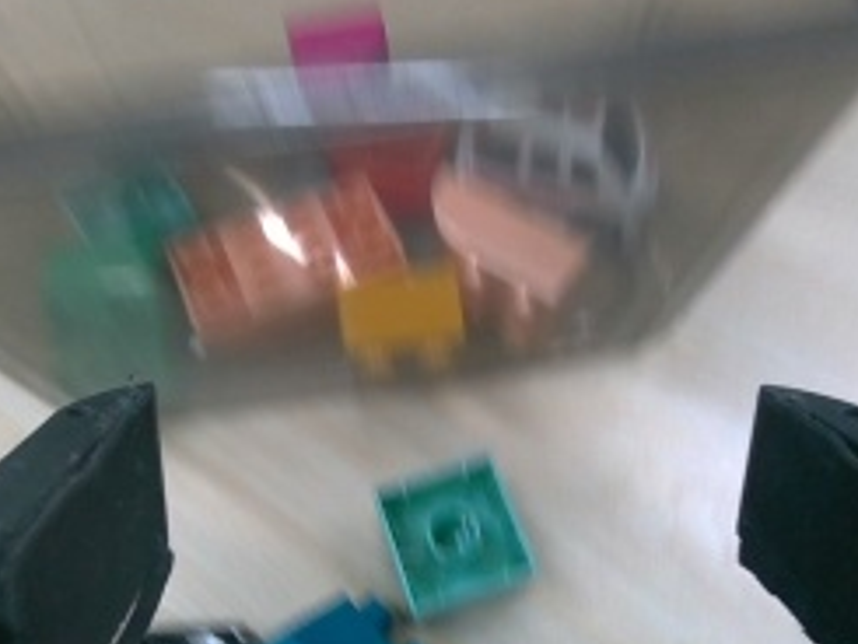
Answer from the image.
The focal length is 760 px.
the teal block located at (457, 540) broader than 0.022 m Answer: Yes.
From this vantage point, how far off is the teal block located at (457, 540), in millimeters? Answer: The depth of the teal block located at (457, 540) is 192 mm.
